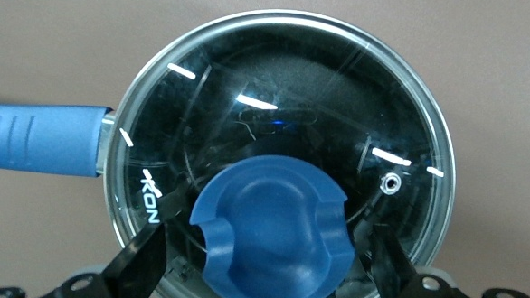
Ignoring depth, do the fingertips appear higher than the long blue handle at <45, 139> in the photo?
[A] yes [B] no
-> [B]
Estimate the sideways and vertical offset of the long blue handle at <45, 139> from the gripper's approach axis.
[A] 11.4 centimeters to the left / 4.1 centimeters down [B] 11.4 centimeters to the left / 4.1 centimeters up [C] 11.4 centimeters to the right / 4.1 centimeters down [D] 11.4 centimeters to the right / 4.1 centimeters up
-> [B]
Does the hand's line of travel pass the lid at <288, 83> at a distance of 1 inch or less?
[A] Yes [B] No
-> [B]
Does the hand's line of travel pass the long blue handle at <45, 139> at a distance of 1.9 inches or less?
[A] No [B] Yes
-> [A]
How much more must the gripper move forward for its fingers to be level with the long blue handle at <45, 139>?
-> 1.4 centimeters.
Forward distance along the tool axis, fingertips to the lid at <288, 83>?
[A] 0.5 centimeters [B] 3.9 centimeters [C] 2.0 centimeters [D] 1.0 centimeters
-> [C]
